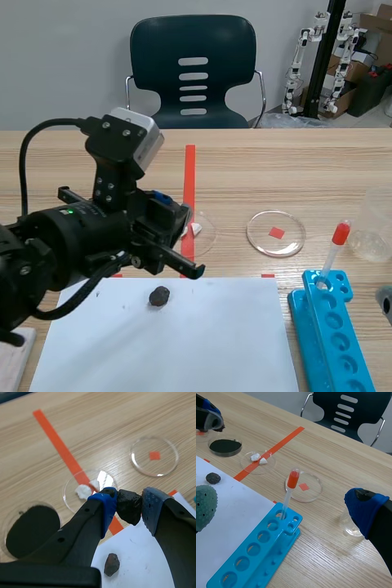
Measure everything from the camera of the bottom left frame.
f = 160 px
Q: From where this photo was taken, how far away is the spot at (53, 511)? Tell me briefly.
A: 26 cm from the camera.
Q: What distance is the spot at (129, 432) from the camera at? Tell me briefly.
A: Depth: 33 cm.
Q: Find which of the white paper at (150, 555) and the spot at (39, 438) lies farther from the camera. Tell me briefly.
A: Looks like the spot at (39, 438).
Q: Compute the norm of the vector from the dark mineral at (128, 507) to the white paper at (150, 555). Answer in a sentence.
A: I'd say 12 cm.
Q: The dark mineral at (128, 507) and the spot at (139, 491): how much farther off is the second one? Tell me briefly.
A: Close to 13 cm.
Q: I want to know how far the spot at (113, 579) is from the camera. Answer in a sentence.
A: It's 21 cm away.
